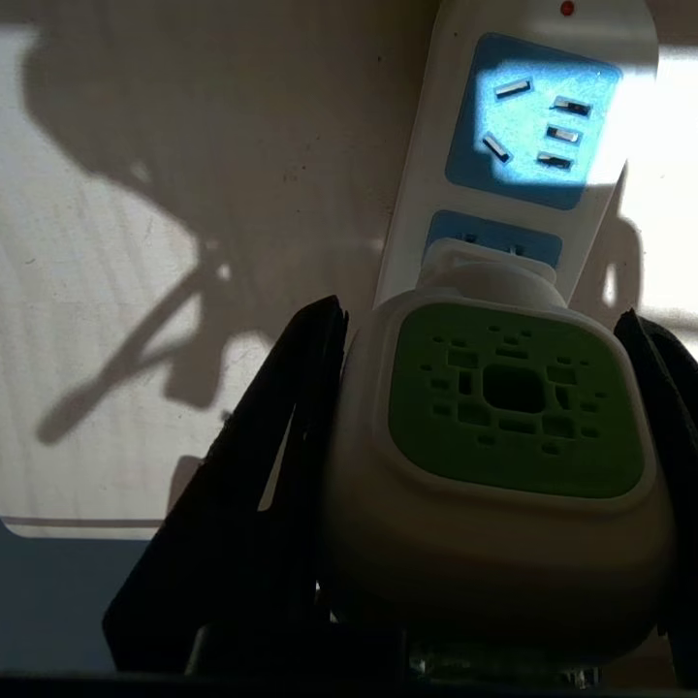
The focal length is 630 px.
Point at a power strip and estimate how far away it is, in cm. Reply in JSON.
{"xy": [543, 64], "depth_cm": 13.0}
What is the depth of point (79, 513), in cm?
25.8
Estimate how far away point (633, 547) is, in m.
0.078
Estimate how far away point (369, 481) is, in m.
0.079
